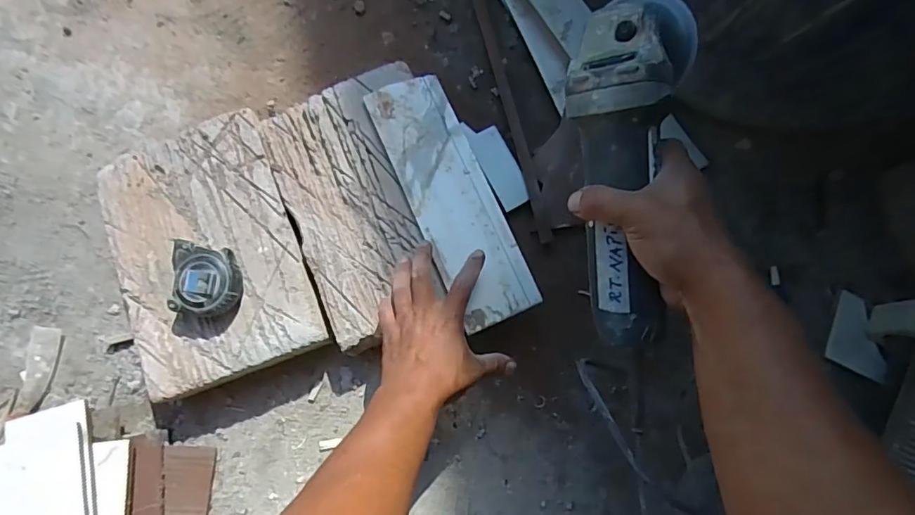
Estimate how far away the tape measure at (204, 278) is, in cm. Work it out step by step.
Edge pixels: (200, 246), (201, 317)
Real span ≈ 7.8 cm
Span in the image = √((201 − 200)² + (317 − 246)²) = 71 px
Focal length ≈ 520 px
Distance = focal length × real span / span in the image = 520 × 7.8 / 71 = 57.1 cm
